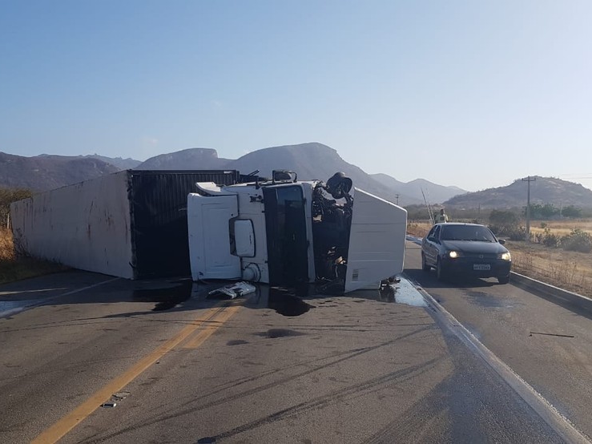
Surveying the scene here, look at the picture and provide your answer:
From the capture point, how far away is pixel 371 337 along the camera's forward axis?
9.01 m

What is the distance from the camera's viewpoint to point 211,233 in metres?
14.5

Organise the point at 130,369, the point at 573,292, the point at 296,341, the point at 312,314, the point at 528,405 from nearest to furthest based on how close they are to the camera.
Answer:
the point at 528,405 → the point at 130,369 → the point at 296,341 → the point at 312,314 → the point at 573,292

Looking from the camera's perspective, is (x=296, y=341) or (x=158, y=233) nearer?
(x=296, y=341)

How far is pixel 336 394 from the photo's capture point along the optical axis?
6179mm

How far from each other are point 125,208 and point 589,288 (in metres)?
11.7

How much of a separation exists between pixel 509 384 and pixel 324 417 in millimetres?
2333

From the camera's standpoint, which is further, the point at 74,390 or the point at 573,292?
the point at 573,292

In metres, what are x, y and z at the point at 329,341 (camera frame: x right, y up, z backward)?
(0.48, -1.68, -8.73)

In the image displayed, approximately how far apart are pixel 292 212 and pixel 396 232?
7.63 feet

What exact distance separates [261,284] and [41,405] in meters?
8.84

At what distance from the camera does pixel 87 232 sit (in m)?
18.6

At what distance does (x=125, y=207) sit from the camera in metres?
15.8

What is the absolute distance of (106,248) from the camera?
1754 centimetres

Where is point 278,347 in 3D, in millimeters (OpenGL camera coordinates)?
(-236, -1676, -8266)

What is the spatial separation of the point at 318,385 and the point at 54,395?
262 centimetres

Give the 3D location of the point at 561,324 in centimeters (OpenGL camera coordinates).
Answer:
(453, -175, -1056)

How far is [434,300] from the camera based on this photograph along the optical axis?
43.1ft

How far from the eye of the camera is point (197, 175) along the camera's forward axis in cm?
1696

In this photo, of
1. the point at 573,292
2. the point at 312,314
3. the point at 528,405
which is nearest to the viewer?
the point at 528,405

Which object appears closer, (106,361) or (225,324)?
(106,361)

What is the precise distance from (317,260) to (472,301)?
11.4 ft

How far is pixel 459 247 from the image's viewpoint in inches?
658
